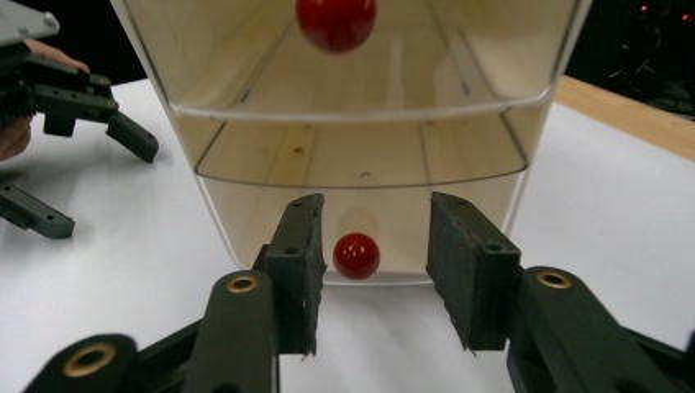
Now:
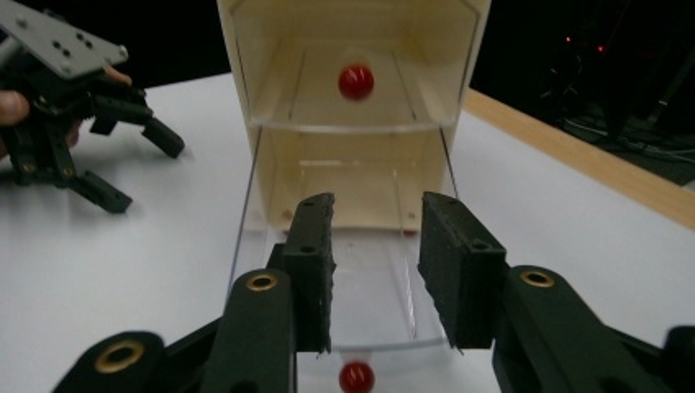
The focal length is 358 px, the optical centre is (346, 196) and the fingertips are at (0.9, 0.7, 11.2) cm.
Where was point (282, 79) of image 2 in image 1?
[252, 44]
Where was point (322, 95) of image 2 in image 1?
[307, 69]
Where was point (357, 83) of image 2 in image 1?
[330, 10]
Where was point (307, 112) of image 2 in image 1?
[279, 93]
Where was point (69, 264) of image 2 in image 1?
out of view
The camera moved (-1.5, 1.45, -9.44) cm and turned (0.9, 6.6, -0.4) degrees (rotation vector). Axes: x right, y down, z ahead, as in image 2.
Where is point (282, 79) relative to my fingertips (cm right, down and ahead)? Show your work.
Same point in image 1: (252, 44)
Lens distortion: small
Without the rotation = (252, 44) rotated by (-0.9, -6.6, 0.4) degrees = (208, 44)
Shift in x = 208 − 282 = -74 px
Pixels from centre = 208 − 346 = -138 px
Depth = (focal length × move right − pixels from centre × move ahead) / shift = (358 × (-1.5) − (-138) × (-9.44)) / (-74) = (-537 − 1302.72) / (-74) = -1839.72 / (-74) = 24.9 cm
Right of the camera = (x − centre x) × depth / focal length = (282 − 346) × 24.9 / 358 = -4.5 cm
Down from the camera = (y − centre y) × depth / focal length = (79 − 196) × 24.9 / 358 = -8.1 cm
From the fingertips = (right, down, depth) − fingertips = (-4.5, -8.1, 24.9) − (0.9, 0.7, 11.2) = (-5.4, -8.8, 13.7) cm
Between the fingers? no
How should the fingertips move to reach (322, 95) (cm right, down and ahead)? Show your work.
Same point in image 1: (307, 69)
Lens distortion: small
Without the rotation = (307, 69) rotated by (-0.9, -6.6, 0.4) degrees = (266, 73)
Shift in x = 266 − 322 = -56 px
Pixels from centre = 266 − 346 = -80 px
Depth = (focal length × move right − pixels from centre × move ahead) / shift = (358 × (-1.5) − (-80) × (-9.44)) / (-56) = (-537 − 755.2) / (-56) = -1292.2 / (-56) = 23.1 cm
Right of the camera = (x − centre x) × depth / focal length = (322 − 346) × 23.1 / 358 = -1.5 cm
Down from the camera = (y − centre y) × depth / focal length = (95 − 196) × 23.1 / 358 = -6.5 cm
From the fingertips = (right, down, depth) − fingertips = (-1.5, -6.5, 23.1) − (0.9, 0.7, 11.2) = (-2.4, -7.2, 11.9) cm
Between the fingers? no
